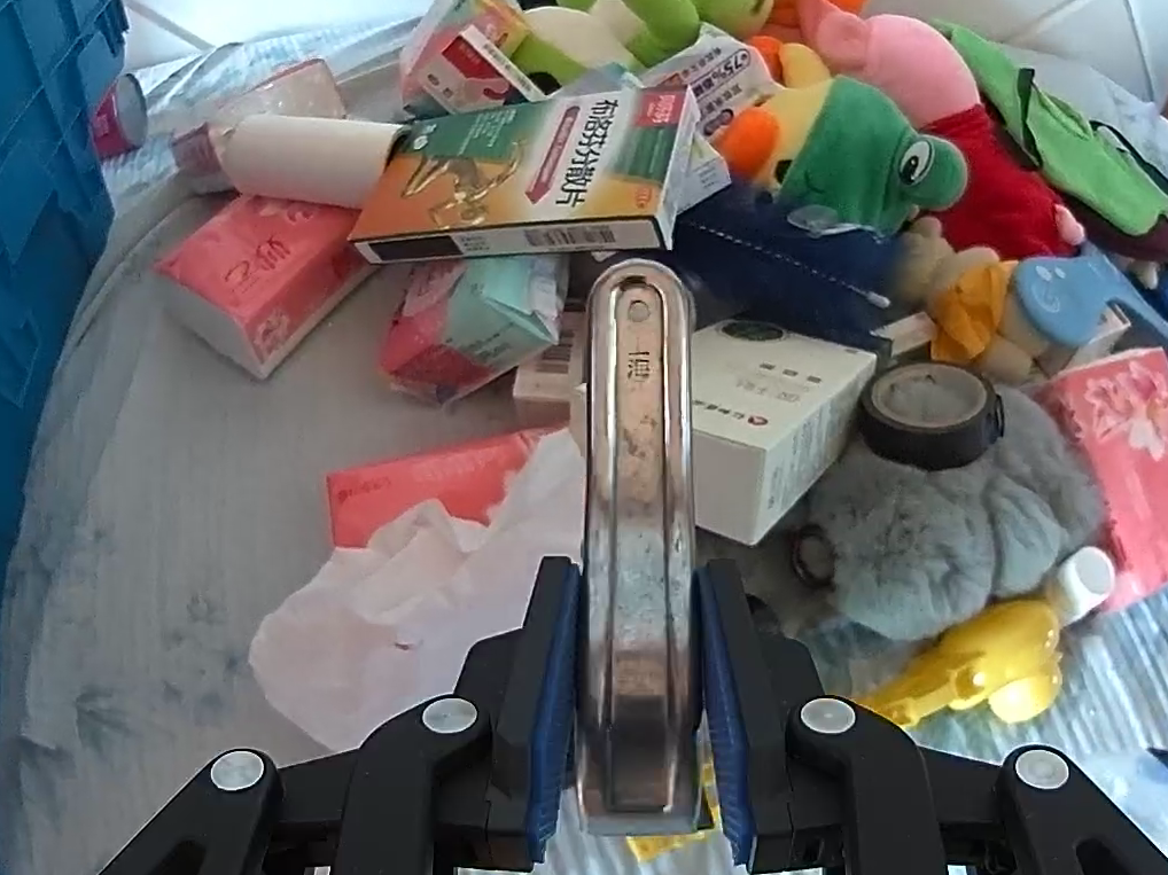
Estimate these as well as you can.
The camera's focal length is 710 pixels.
> I'd like to know the width of the metal clip. (in inches)
0.7 inches
